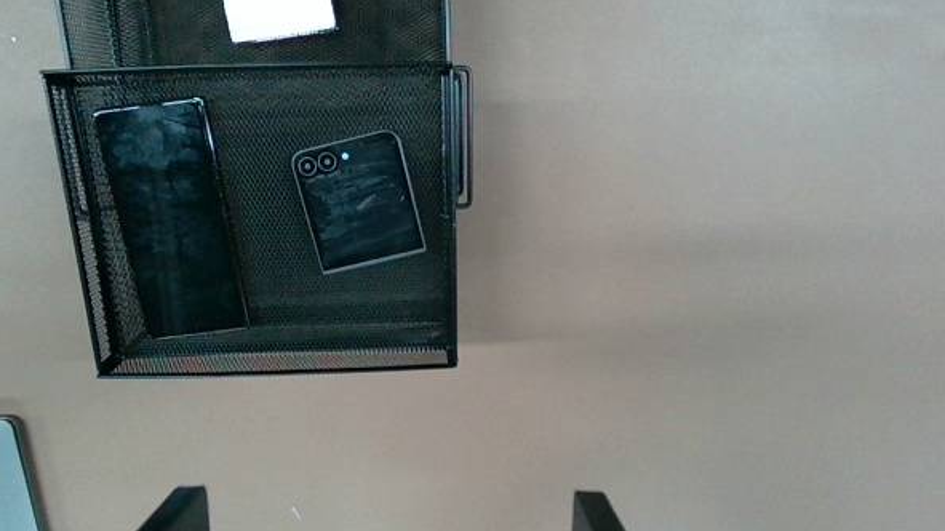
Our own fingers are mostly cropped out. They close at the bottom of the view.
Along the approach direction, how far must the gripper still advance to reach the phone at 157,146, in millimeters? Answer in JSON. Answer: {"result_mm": 259}
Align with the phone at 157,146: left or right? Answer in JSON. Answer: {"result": "left"}
